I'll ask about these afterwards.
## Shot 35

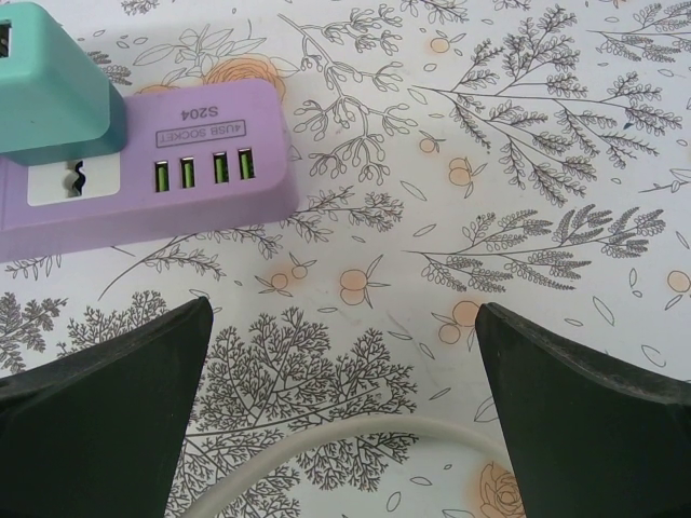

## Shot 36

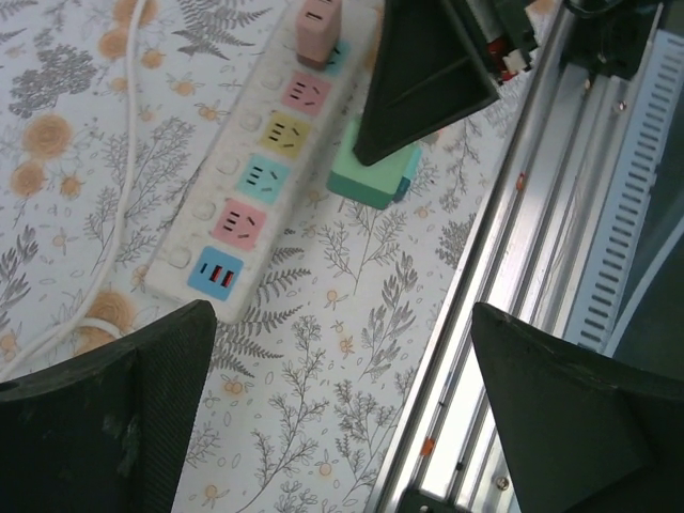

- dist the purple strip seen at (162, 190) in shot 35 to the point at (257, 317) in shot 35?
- 6.0 centimetres
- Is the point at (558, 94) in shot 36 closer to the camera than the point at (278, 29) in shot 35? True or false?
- false
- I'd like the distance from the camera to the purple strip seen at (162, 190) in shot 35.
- 15.4 centimetres
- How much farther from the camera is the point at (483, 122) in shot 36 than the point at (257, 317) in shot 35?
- 21.5 centimetres
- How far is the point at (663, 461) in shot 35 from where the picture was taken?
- 6.2 centimetres
